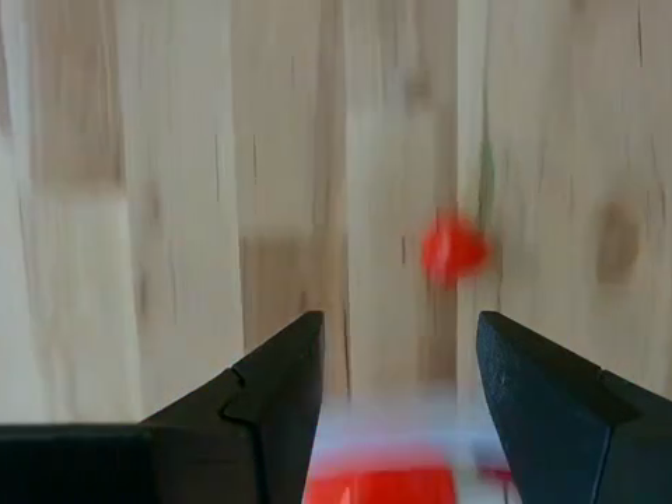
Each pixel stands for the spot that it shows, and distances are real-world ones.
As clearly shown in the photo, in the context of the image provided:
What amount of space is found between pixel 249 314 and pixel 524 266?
111mm

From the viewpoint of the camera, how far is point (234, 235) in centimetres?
18.0

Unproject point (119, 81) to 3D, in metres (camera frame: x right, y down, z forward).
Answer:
(-0.079, -0.062, 0.172)

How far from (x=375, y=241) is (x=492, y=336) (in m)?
0.09

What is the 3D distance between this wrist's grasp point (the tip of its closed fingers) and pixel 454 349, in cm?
8.0

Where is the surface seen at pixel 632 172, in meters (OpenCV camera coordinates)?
(0.114, -0.031, 0.166)

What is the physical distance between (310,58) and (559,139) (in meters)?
0.10

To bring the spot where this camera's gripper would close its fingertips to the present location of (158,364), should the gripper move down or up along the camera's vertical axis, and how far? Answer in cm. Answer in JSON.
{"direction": "down", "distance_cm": 2.6}

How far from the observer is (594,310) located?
0.17 m

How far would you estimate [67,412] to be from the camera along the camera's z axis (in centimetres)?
19.4

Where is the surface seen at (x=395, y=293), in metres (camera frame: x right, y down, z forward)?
(0.024, 0.016, 0.179)

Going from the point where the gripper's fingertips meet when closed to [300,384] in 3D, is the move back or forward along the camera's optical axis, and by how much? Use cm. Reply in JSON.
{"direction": "back", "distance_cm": 2.9}

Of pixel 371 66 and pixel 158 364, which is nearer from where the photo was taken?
pixel 371 66

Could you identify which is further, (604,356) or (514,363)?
(604,356)

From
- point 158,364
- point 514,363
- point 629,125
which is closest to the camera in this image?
point 514,363

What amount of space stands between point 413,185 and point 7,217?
0.521 feet

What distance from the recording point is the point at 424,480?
0.616ft

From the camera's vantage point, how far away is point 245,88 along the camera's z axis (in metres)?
0.17

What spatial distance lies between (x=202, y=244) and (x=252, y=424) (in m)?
0.13

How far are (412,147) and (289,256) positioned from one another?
6.3cm

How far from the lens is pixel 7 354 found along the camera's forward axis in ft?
0.63

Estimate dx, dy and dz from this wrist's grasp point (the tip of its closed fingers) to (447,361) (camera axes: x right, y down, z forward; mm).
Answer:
(27, 25, 73)

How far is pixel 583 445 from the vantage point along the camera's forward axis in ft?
0.21

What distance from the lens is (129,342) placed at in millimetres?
189

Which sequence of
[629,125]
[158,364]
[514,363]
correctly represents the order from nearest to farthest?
[514,363], [629,125], [158,364]

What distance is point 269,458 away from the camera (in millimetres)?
64

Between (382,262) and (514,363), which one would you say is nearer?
(514,363)
